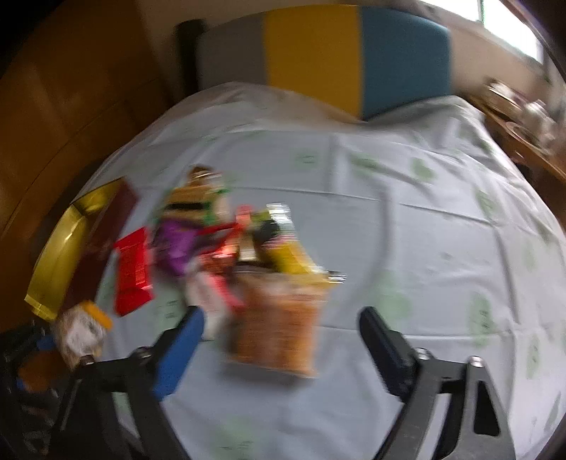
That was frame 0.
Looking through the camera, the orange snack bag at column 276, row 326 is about 159 millimetres away.
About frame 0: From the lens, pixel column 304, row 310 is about 162 millimetres away.
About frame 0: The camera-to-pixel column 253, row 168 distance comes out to 321 millimetres.
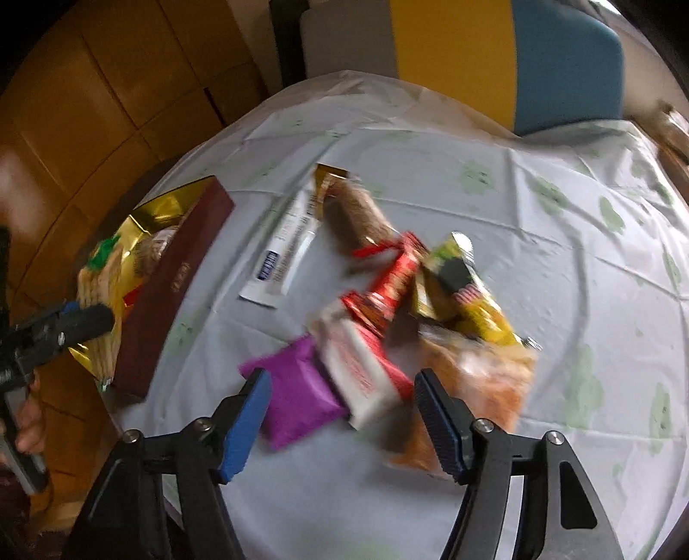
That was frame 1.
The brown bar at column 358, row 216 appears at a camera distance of 221 millimetres.
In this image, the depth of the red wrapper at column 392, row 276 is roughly 187 millimetres.
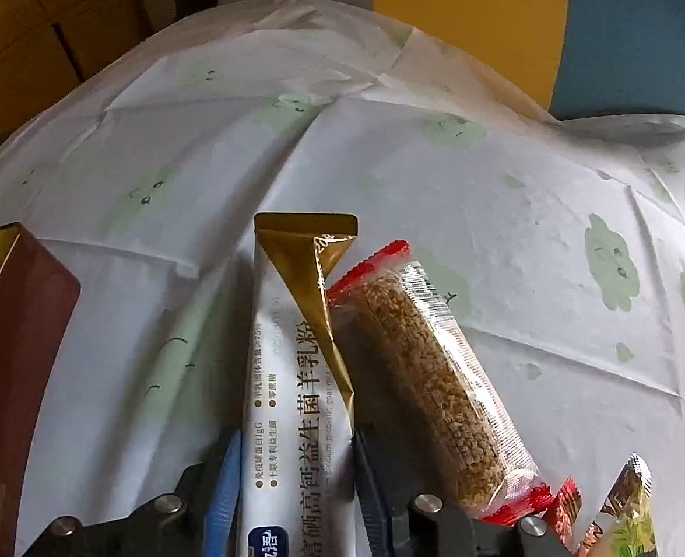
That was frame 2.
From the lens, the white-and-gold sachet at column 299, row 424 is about 101 millimetres away.
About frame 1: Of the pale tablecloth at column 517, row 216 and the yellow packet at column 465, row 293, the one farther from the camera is the pale tablecloth.
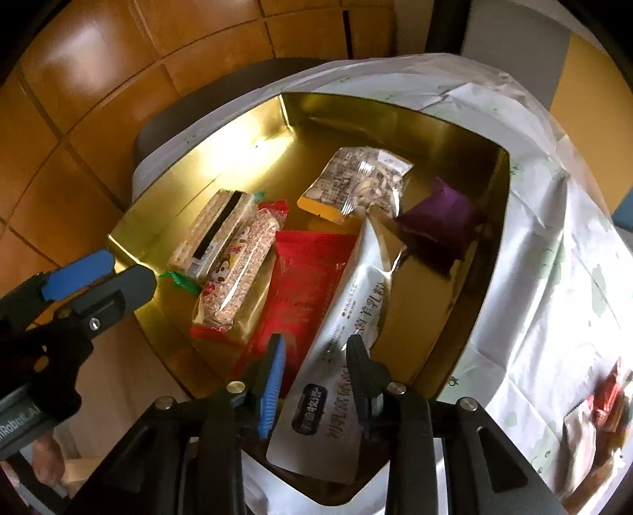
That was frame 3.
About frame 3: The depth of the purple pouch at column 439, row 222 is 146 millimetres.
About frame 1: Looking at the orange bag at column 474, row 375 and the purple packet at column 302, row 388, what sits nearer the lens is the orange bag.
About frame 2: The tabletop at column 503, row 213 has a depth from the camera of 182 millimetres.
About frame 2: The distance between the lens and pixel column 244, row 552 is 82 millimetres.
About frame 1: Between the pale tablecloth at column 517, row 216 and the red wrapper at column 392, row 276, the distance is 157 millimetres.
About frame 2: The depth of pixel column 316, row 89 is 307 millimetres.
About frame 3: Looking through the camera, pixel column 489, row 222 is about 143 millimetres away.
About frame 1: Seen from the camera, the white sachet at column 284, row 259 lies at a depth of 241 millimetres.
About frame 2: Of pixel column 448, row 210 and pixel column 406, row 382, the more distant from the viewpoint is pixel column 448, row 210.
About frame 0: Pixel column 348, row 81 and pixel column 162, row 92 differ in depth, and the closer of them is pixel column 348, row 81.
